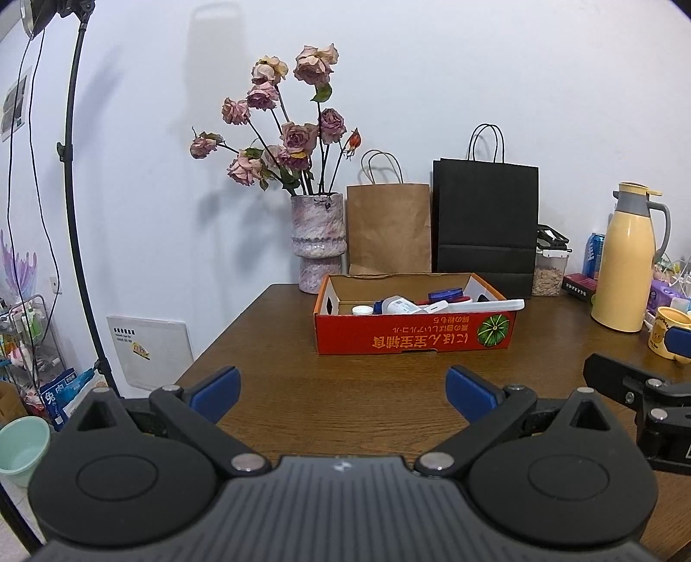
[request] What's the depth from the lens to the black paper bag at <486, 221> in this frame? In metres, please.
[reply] 0.69 m.
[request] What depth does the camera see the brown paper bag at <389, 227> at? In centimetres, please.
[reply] 77 cm.
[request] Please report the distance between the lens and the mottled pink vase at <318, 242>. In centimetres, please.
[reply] 74 cm.
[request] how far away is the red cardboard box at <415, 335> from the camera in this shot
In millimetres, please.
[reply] 489 mm.
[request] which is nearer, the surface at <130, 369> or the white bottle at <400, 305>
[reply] The white bottle at <400, 305>.
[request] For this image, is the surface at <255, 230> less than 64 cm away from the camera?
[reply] No.
